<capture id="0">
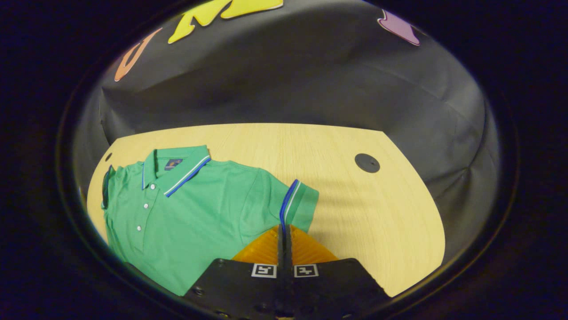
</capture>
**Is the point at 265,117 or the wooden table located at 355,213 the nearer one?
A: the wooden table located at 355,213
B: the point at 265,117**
A

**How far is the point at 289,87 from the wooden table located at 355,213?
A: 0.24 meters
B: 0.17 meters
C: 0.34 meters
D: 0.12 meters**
C

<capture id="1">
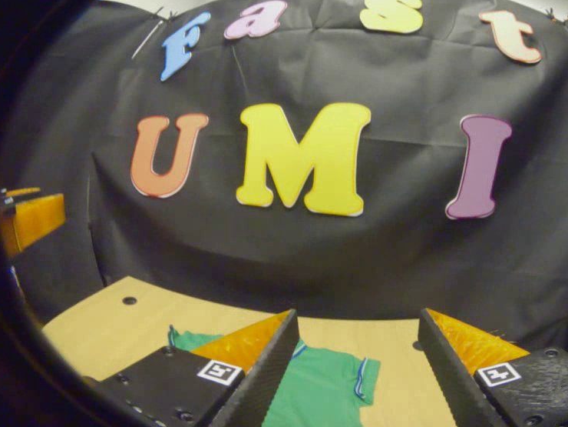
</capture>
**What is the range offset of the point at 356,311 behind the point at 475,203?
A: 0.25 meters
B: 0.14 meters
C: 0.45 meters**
B

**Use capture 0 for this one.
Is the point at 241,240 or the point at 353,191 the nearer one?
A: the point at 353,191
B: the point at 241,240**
B

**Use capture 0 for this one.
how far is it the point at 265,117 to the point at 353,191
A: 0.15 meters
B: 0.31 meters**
B

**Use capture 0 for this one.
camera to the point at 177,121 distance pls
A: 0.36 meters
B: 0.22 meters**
A

